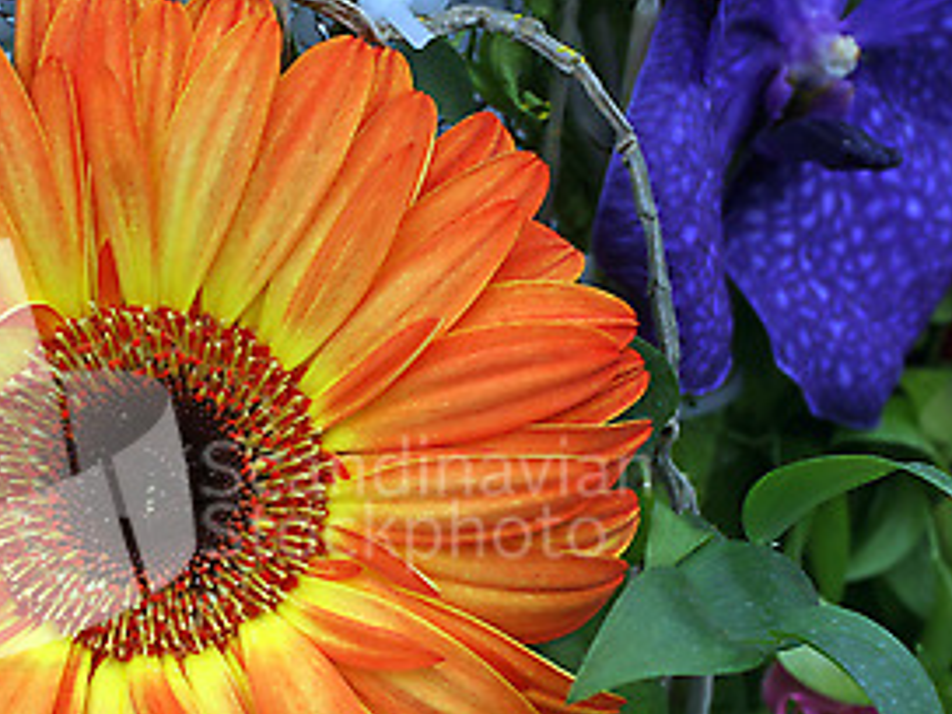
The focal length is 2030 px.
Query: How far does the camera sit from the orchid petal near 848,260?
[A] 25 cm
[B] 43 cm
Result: A
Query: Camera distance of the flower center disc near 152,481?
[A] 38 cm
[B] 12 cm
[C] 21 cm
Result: C
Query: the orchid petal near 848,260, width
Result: 3 cm
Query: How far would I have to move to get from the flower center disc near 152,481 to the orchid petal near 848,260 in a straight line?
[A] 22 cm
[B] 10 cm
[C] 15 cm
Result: B
